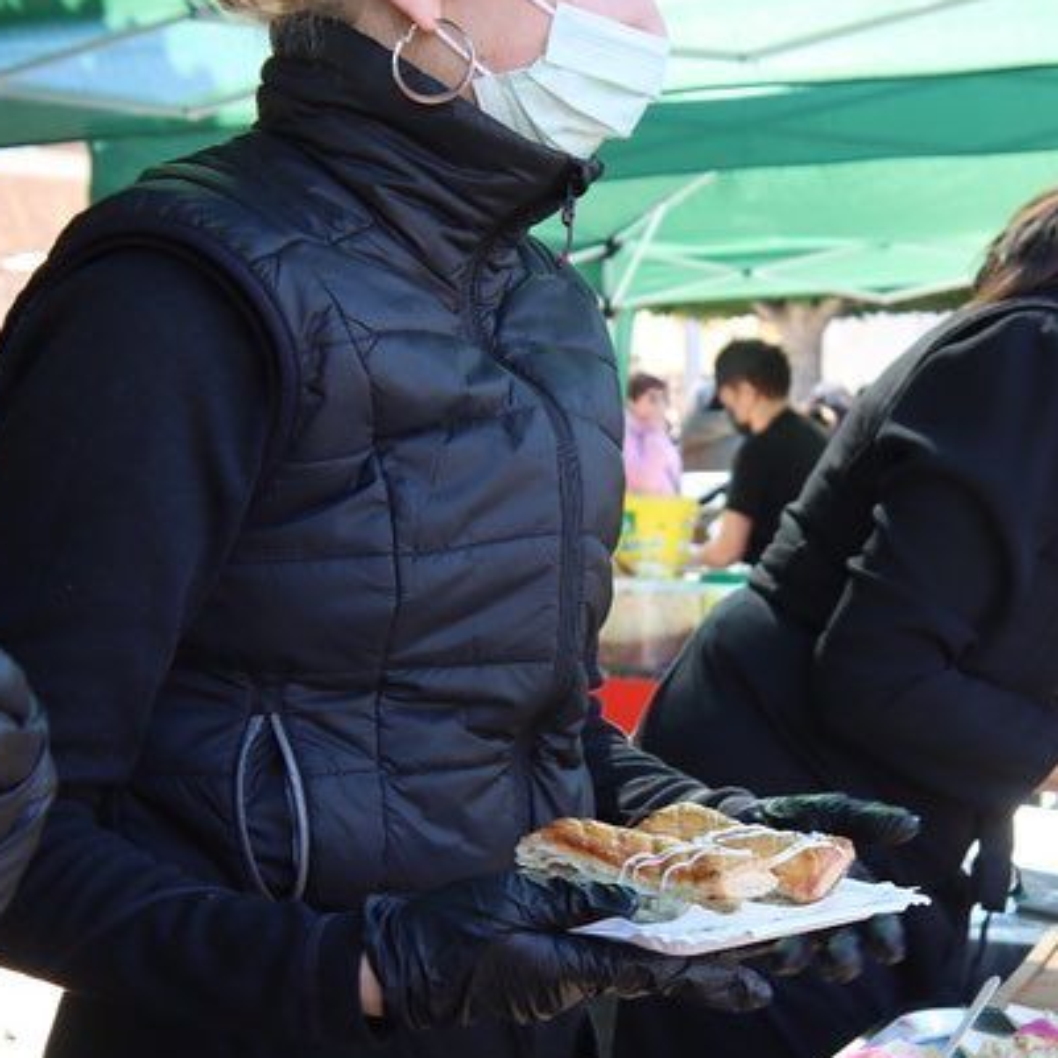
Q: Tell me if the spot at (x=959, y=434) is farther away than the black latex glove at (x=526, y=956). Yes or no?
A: yes
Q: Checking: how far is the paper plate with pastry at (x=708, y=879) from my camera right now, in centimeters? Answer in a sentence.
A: Looking through the camera, the paper plate with pastry at (x=708, y=879) is about 145.2 cm away.
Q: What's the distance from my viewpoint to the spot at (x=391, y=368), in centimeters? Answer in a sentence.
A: The camera is separated from the spot at (x=391, y=368) by 139.1 cm.
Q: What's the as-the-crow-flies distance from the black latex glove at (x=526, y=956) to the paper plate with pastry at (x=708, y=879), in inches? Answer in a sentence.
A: The distance separating the black latex glove at (x=526, y=956) and the paper plate with pastry at (x=708, y=879) is roughly 6.8 in.
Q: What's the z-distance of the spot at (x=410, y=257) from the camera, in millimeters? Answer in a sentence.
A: The estimated depth of the spot at (x=410, y=257) from the camera is 1434 mm.
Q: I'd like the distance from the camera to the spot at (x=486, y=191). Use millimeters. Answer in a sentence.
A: Measured from the camera, the spot at (x=486, y=191) is 1452 mm away.
